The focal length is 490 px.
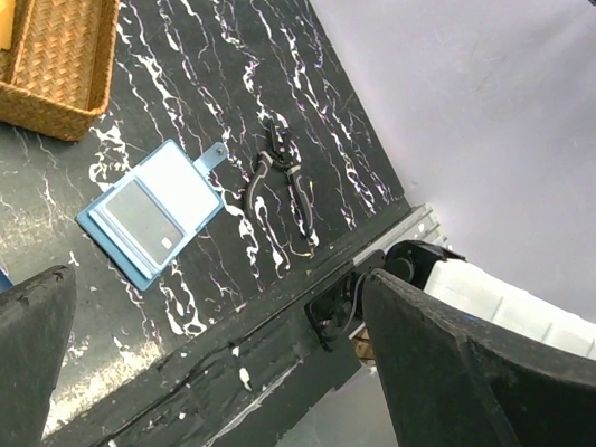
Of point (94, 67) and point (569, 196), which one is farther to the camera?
point (569, 196)

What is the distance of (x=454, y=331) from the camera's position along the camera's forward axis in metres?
0.097

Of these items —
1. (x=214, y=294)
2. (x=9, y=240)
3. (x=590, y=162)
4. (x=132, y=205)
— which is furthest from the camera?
(x=590, y=162)

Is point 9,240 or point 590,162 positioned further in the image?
point 590,162

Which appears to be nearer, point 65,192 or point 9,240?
point 9,240

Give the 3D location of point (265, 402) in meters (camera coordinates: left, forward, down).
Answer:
(0.039, 0.561, 0.207)

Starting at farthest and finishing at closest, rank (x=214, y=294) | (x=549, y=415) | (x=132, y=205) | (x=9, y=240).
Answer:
(x=214, y=294) → (x=132, y=205) → (x=9, y=240) → (x=549, y=415)

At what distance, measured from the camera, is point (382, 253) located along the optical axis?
2.615 ft

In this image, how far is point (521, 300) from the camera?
536 mm

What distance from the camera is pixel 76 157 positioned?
1.562 ft

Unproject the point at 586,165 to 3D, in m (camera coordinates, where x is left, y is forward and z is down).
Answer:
(-0.410, 0.759, -0.083)

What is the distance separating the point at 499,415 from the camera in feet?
0.268

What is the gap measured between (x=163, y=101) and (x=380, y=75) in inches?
17.19

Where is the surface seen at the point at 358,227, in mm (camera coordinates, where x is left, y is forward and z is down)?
(-91, 777, 6)

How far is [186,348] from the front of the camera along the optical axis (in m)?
0.509

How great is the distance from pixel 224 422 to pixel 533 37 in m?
0.663

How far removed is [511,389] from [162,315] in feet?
1.514

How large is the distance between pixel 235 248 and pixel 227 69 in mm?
260

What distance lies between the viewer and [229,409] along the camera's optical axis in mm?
527

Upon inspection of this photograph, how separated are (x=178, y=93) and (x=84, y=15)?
0.141m

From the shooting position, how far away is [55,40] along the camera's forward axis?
0.492m

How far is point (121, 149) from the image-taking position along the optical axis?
516mm

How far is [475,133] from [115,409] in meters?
0.675
